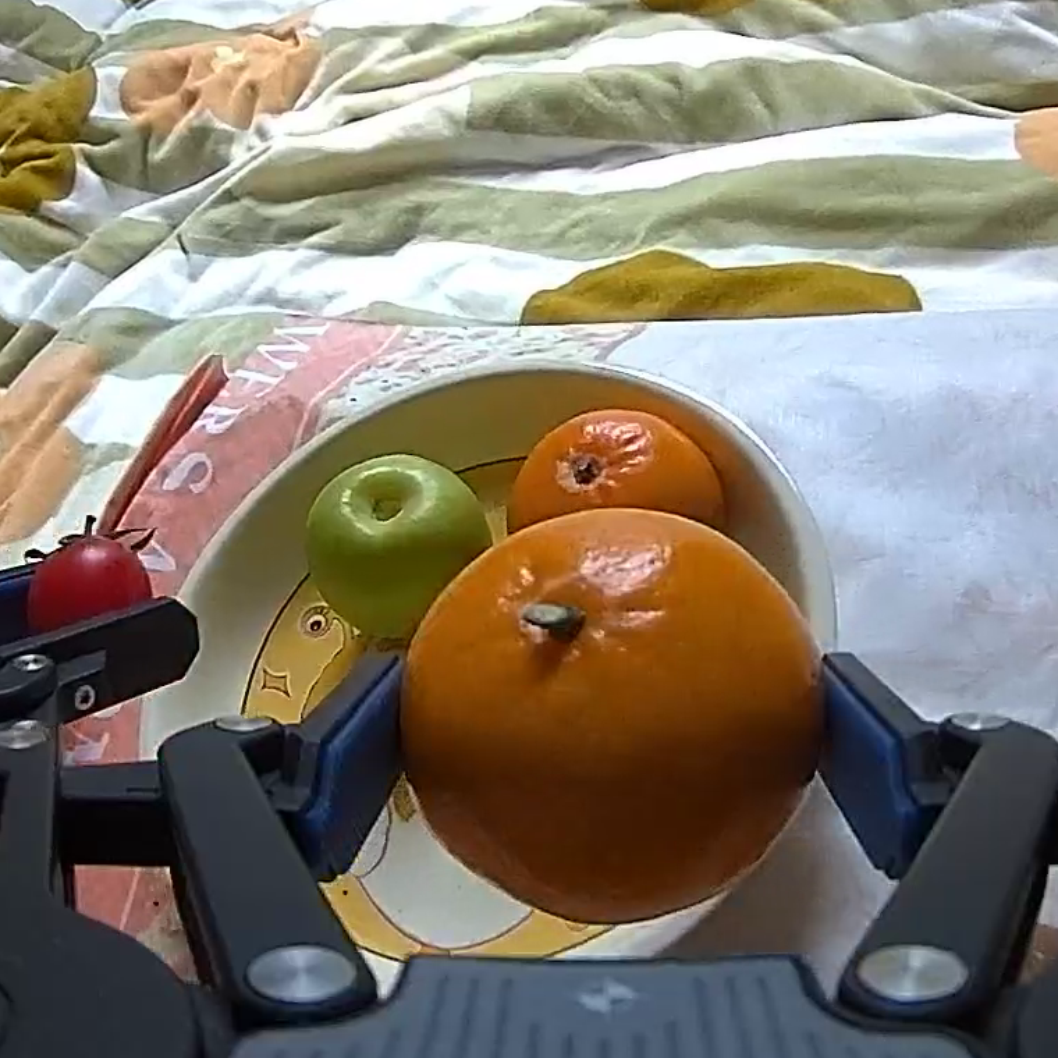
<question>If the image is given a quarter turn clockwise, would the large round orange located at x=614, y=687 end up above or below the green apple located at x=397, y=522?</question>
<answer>below</answer>
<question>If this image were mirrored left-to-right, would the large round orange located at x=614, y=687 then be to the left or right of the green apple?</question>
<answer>left</answer>
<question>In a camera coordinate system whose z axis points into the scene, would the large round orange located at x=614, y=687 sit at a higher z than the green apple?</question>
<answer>no</answer>
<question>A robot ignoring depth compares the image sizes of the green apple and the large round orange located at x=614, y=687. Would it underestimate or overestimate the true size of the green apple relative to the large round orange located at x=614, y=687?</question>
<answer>underestimate</answer>
